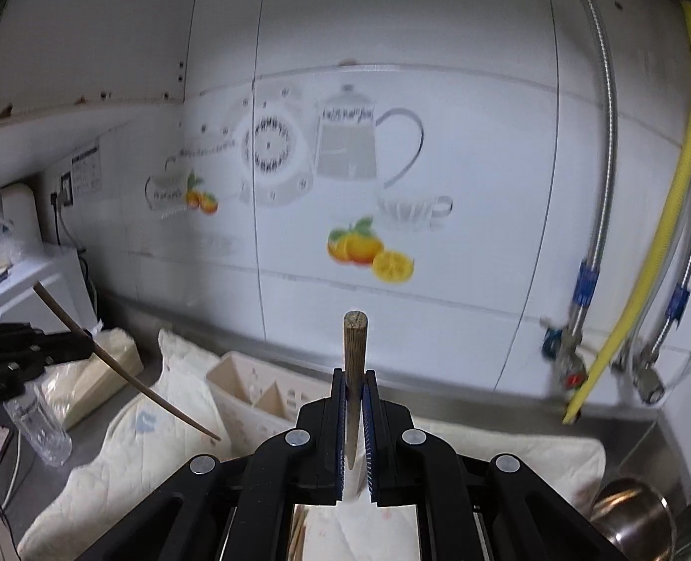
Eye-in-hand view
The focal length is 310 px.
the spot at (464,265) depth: 30.4 cm
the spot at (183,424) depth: 39.1 cm
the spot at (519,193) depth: 25.7 cm
